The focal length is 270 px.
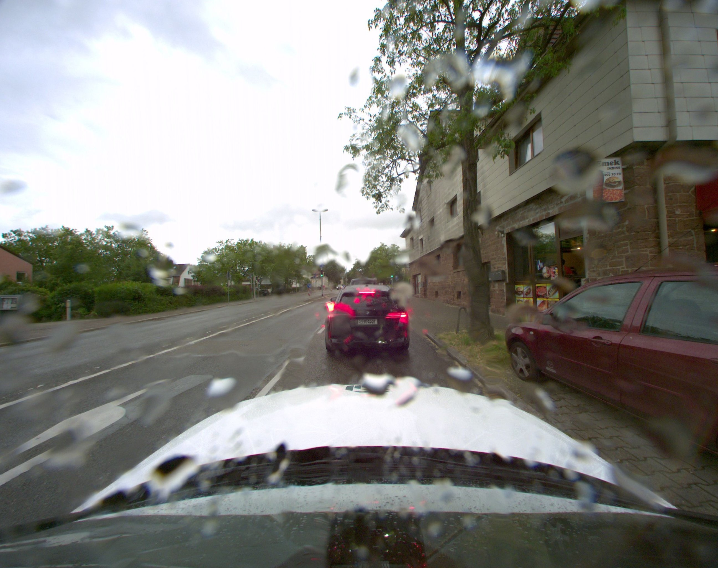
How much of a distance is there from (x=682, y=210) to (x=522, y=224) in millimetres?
3688

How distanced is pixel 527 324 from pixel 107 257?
65895mm

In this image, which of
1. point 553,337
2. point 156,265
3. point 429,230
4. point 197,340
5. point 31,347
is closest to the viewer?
point 553,337

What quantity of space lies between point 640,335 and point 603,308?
35 cm

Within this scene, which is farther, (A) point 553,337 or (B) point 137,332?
(B) point 137,332

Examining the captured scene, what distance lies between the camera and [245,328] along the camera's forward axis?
9644 mm

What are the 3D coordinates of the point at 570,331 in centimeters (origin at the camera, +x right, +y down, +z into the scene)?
(228, 53, 296)

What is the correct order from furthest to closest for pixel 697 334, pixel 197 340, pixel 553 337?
pixel 197 340 > pixel 553 337 > pixel 697 334

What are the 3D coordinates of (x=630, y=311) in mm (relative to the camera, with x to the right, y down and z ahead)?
(2365, 256, 2386)

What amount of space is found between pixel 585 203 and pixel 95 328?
58.7 feet

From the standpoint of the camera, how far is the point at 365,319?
5422 mm

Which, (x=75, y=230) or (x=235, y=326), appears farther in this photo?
(x=75, y=230)

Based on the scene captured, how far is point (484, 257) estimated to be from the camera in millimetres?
11413

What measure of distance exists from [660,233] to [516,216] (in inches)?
166

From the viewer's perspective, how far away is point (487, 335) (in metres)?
5.62

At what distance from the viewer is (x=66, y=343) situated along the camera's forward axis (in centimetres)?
838

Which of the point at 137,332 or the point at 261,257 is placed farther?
the point at 261,257

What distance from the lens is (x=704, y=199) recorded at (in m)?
5.11

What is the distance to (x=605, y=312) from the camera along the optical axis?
8.37 ft

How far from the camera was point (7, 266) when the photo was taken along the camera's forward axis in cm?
3295

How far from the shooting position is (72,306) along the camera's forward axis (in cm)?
1621

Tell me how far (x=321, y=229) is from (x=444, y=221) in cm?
1970

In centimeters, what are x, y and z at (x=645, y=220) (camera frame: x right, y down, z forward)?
(552, -119, 526)
